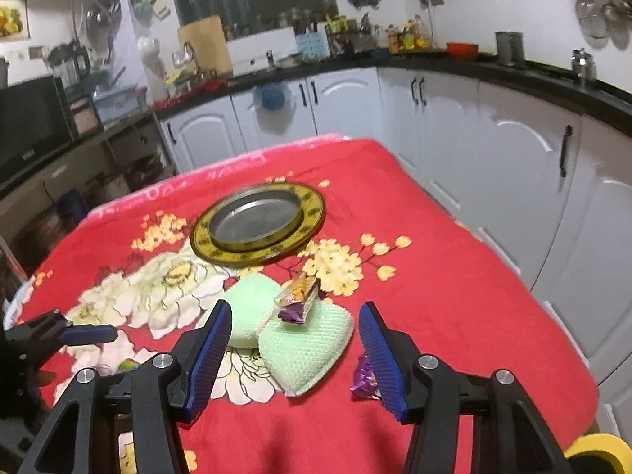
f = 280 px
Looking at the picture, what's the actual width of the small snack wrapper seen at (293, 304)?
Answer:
2.7 centimeters
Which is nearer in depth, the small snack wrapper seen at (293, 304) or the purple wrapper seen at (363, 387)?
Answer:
the purple wrapper
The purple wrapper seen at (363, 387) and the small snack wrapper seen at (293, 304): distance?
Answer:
8.4 centimeters
